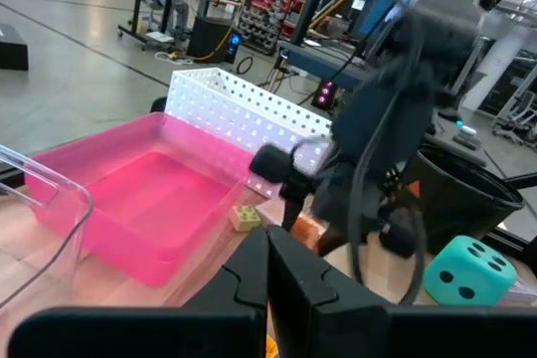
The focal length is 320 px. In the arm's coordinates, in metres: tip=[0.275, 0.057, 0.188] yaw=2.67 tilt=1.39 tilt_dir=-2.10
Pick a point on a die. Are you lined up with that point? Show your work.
Die: at (470, 274)
Spot straight below the gripper: below the picture
Gap right in the picture ≈ 0.346 m
Gap up in the picture ≈ 0.204 m
Picture right, in the arm's axes = (cos(yaw), sin(yaw)) = (cos(2.67), sin(2.67)) = (-0.891, 0.454)
Picture up, in the arm's axes = (-sin(yaw), cos(yaw)) = (-0.454, -0.891)
Move = gap right * picture right + gap up * picture up = 0.346 * (-0.891, 0.454) + 0.204 * (-0.454, -0.891) = (-0.401, -0.025) m
Target = tip + move = (0.275, 0.057) + (-0.401, -0.025) = (-0.126, 0.032) m
Length of the move = sqrt((-0.401)^2 + (-0.025)^2) = 0.402 m
Lined up (within 0.02 m)? 0.402 >= 0.02, so no
